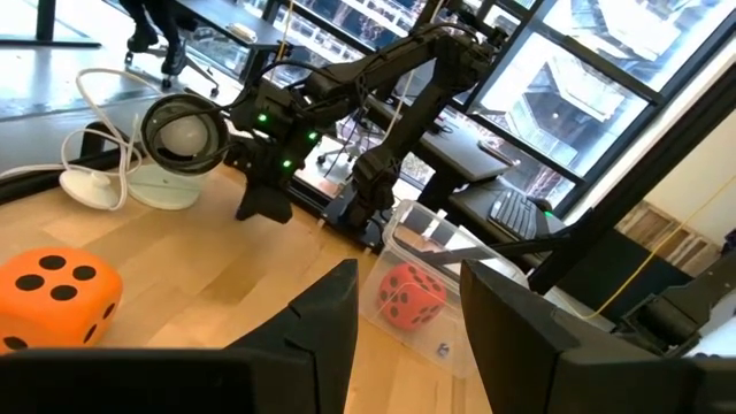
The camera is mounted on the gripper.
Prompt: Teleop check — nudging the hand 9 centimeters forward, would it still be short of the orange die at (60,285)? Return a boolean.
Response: true

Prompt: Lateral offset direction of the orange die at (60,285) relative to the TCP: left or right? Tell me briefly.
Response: left

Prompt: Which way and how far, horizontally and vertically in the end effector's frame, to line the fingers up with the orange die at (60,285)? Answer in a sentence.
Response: It's 27.4 centimeters left and 11.0 centimeters down.

